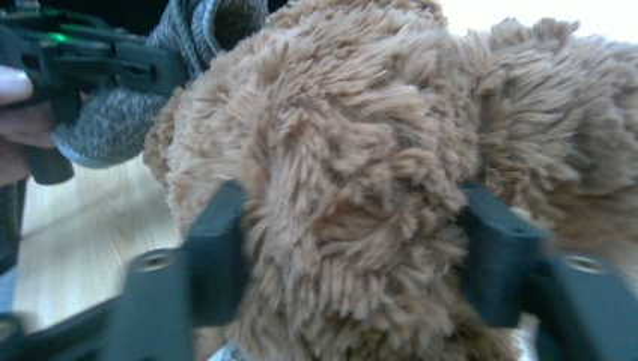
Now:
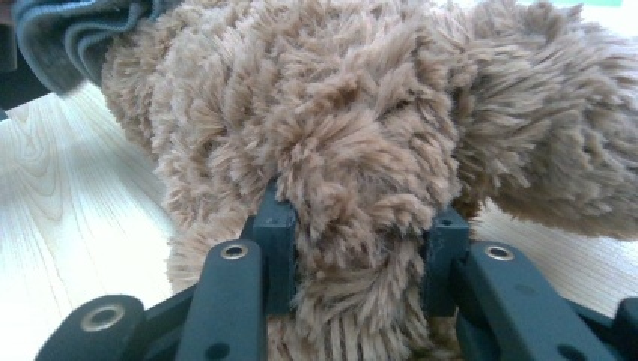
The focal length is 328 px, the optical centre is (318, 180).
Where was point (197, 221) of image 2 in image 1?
hidden
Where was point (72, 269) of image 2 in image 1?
hidden
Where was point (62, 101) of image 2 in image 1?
hidden
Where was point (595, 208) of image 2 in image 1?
out of view
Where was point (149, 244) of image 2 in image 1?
hidden
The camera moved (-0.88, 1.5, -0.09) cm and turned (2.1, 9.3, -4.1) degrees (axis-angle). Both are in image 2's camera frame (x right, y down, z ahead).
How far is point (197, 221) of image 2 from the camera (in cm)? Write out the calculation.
Match in image 1: hidden, so can't triangulate
Depth by eye ~ 10.9 cm
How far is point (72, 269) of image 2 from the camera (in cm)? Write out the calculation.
Match in image 1: hidden, so can't triangulate
Depth by eye ~ 19.7 cm
